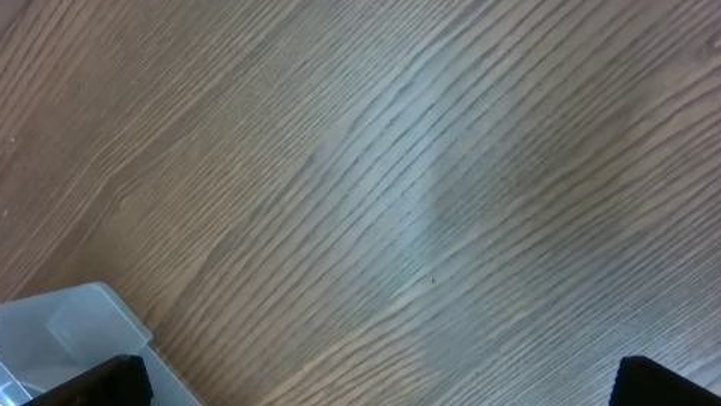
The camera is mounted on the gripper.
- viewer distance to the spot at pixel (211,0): 37 cm
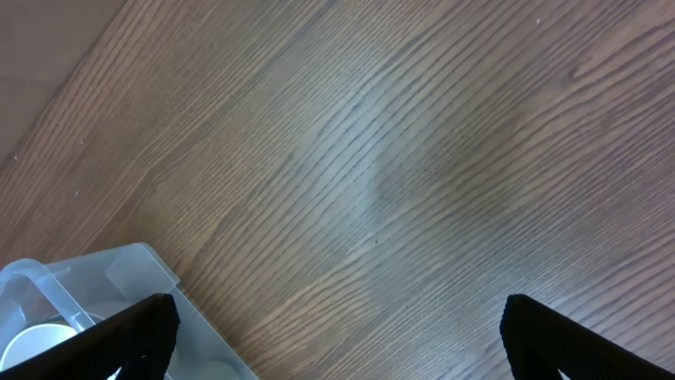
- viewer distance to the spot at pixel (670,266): 31 cm
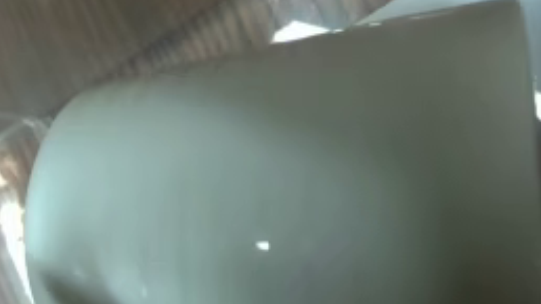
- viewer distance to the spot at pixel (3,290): 19 cm
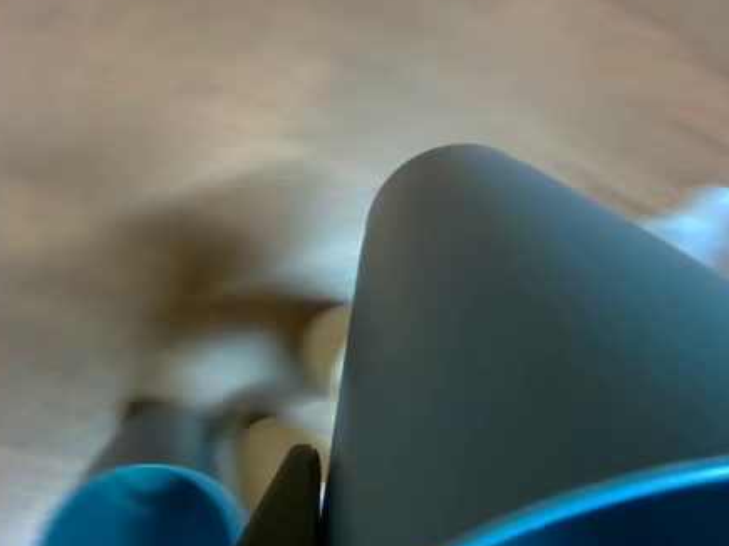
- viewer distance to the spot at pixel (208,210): 39 cm
